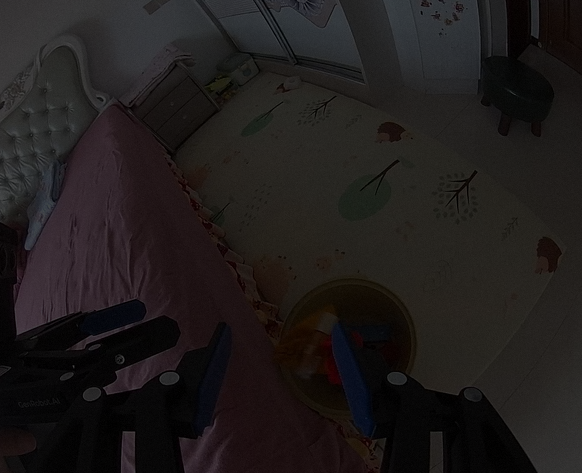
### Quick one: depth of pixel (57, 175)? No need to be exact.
1.15 m

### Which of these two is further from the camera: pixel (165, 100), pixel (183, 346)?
Pixel (165, 100)

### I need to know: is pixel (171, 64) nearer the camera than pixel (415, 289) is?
No

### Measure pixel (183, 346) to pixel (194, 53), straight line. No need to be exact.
1.97 m

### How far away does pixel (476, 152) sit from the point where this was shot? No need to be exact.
0.82 m

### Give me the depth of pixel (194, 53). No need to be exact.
1.51 m

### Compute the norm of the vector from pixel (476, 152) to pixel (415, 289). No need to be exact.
0.61 m

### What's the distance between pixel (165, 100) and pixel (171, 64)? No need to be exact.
0.23 m

